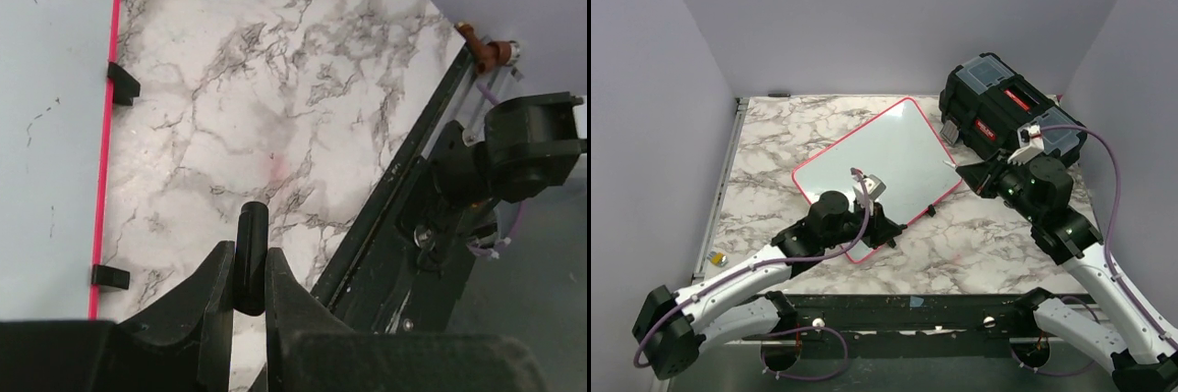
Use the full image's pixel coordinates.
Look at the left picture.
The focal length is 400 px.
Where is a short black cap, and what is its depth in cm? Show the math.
Location: (253, 227)
Edges: (247, 314), (253, 202)
Apparent size = √((253 - 247)² + (314 - 202)²) = 112 px
Real size ≈ 4.1 cm
Depth = focal length × real size / apparent size = 400 × 4.1 / 112 = 14.6 cm
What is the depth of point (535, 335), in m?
0.480
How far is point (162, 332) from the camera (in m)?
0.071
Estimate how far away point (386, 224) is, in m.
0.425
